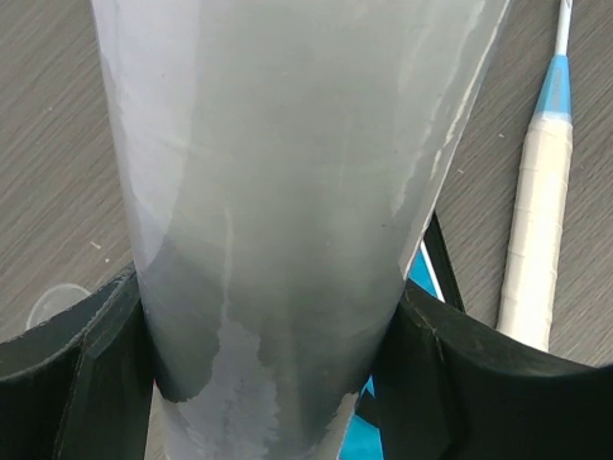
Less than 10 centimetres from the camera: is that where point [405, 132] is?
yes

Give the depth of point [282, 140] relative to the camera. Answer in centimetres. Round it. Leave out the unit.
6

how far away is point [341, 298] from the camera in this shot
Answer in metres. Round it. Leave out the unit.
0.09

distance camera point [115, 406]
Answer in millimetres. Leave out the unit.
98

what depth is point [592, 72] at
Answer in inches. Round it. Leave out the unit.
13

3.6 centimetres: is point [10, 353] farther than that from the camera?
yes

